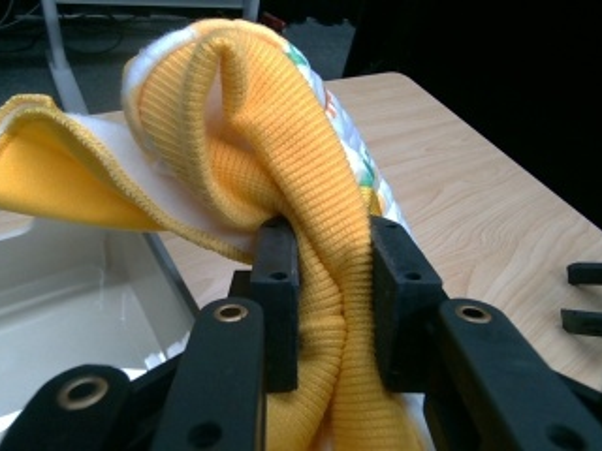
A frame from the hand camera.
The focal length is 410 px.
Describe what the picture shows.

A black two-jawed gripper pinches a piece of yellow and white fabric above a light wood-grain tabletop, with a white container on the left and a dark background behind.

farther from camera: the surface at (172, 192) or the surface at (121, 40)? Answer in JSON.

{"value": "surface at (121, 40)"}

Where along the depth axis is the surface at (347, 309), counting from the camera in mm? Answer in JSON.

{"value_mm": 93}

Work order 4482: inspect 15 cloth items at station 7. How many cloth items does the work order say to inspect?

The work order says to inspect 15 cloth items.

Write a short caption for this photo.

A black robot gripper holds up a bunched yellow ribbed cloth over a wooden table.

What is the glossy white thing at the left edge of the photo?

An open white bin or tray

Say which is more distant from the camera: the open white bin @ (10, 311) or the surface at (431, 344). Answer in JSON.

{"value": "open white bin @ (10, 311)"}

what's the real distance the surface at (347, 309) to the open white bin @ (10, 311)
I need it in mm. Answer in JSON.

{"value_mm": 268}

